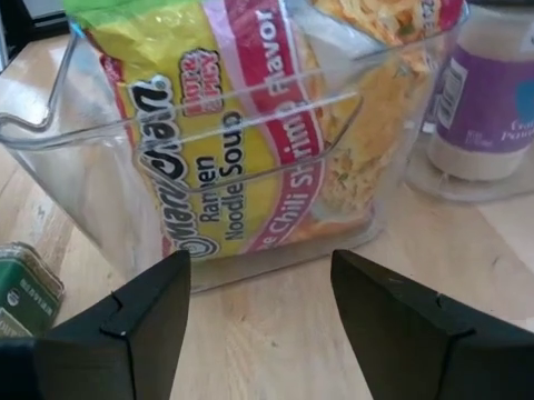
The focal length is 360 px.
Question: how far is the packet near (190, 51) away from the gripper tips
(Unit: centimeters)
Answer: Measured at the fingertips, my distance to the packet near (190, 51) is 6.3 centimetres.

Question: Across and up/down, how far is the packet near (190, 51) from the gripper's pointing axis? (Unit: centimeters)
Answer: Aligning the claw with the packet near (190, 51) in the gripper's own frame takes 2.0 centimetres left and 6.0 centimetres up.

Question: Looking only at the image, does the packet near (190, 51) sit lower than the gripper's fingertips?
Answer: No.

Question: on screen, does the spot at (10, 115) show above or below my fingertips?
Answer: In the photo, the spot at (10, 115) is above the fingertips.

